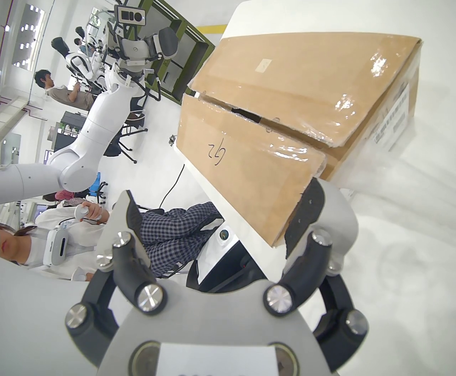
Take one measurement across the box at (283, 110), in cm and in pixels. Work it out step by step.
Actual span ~ 27.1 cm
Edge pixels: (207, 179), (370, 33)
Apparent span = sqrt((370 - 207)**2 + (179 - 33)**2) = 219 px
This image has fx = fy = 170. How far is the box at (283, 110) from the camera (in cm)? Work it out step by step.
Distance from the camera = focal length * actual span / apparent span = 170 * 27.1 / 219 = 21.0 cm
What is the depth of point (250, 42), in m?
0.271
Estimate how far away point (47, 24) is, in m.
3.446
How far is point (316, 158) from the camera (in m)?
0.162
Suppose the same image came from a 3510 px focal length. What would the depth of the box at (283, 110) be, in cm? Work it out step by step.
Distance from the camera = focal length * actual span / apparent span = 3510 * 27.1 / 219 = 434.3 cm
